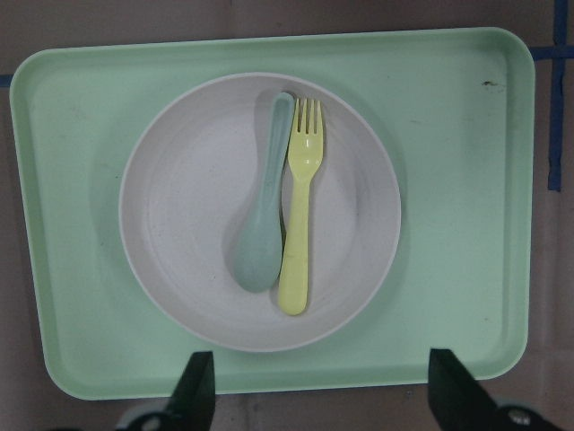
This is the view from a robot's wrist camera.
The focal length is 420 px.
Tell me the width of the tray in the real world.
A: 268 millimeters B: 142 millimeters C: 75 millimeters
A

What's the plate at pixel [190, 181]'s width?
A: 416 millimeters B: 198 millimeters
B

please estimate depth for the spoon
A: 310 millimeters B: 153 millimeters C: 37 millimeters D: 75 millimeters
A

